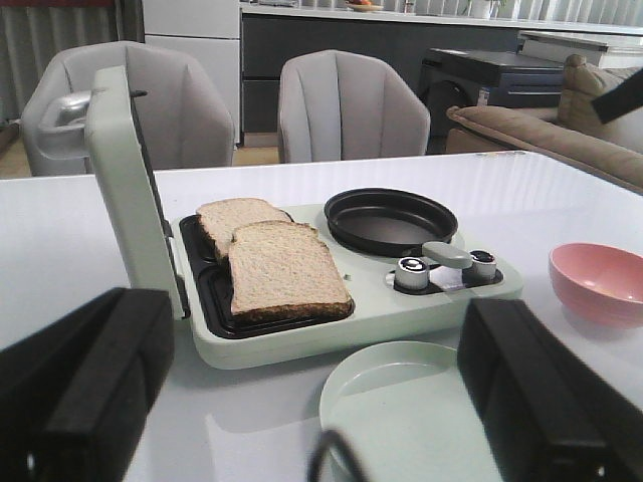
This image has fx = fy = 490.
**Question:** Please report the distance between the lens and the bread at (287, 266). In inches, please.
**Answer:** 18.9 in

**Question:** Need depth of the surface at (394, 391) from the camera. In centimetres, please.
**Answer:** 43.9 cm

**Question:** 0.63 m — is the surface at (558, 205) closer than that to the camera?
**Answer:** no

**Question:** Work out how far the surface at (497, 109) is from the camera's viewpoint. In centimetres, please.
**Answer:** 193.6 cm

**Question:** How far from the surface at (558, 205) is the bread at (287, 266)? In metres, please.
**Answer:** 0.618 m

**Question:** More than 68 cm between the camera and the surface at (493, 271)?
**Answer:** no

